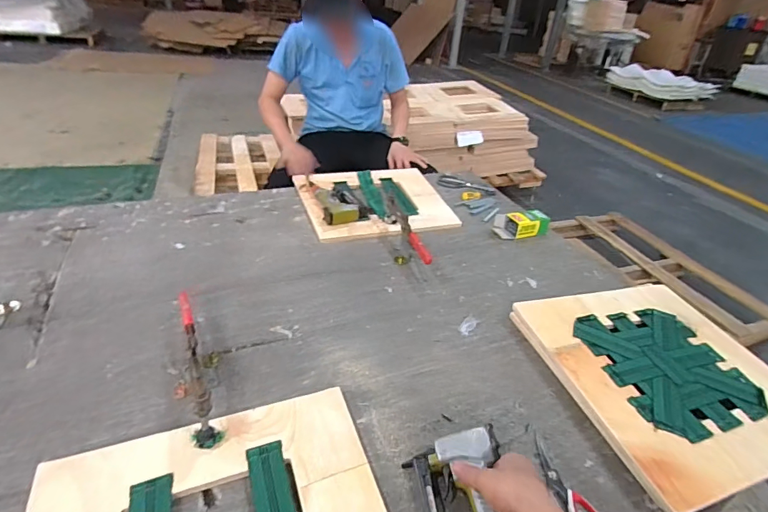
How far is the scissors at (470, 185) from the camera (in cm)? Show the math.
Edge pixels: (437, 179), (496, 190)
Real size across the line of sight ≈ 21.5 cm
Size in pixels = √((496 − 437)² + (190 − 179)²) = 60 px
Focal length ≈ 430 px
Distance = focal length × real size / size in pixels = 430 × 21.5 / 60 = 154.1 cm
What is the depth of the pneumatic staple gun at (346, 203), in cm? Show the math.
Edge pixels: (323, 218), (370, 209)
Real size across the line of sight ≈ 14.1 cm
Size in pixels = √((370 − 323)² + (218 − 209)²) = 48 px
Distance = focal length × real size / size in pixels = 430 × 14.1 / 48 = 126.3 cm
